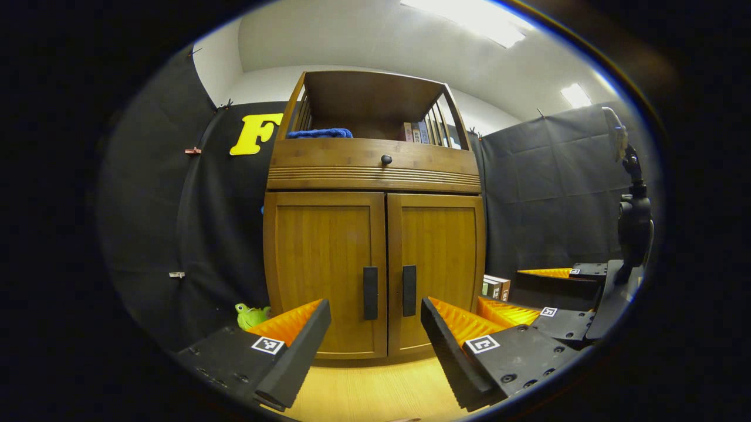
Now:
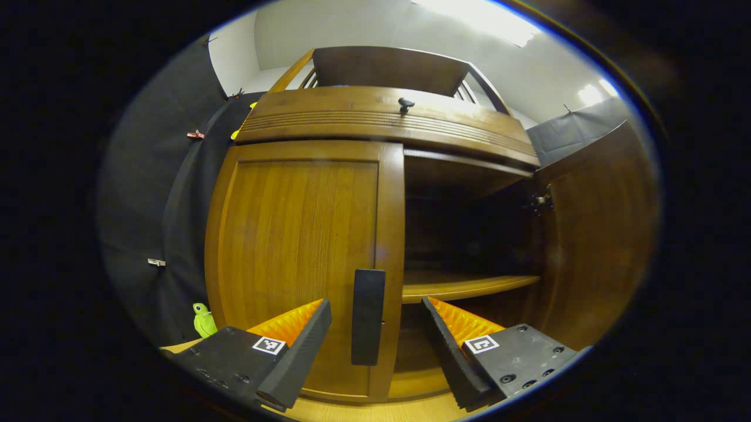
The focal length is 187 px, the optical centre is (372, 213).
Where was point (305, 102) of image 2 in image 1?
[314, 155]
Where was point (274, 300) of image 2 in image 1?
[317, 288]
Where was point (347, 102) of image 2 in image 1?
[345, 157]
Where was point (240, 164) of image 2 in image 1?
[279, 207]
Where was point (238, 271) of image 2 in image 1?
[292, 275]
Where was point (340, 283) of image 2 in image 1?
[354, 274]
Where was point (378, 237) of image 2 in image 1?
[372, 249]
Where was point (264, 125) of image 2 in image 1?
[288, 175]
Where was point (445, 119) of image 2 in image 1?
[413, 168]
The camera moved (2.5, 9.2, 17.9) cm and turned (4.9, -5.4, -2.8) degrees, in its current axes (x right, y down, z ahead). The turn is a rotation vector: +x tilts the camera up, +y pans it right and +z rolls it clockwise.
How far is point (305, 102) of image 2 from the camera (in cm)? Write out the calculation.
Match in image 1: (314, 155)
Lens distortion: too large to triangulate
Estimated depth: about 25.3 cm
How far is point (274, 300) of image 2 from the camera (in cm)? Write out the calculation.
Match in image 1: (317, 288)
Lens distortion: too large to triangulate
Estimated depth: about 18.6 cm
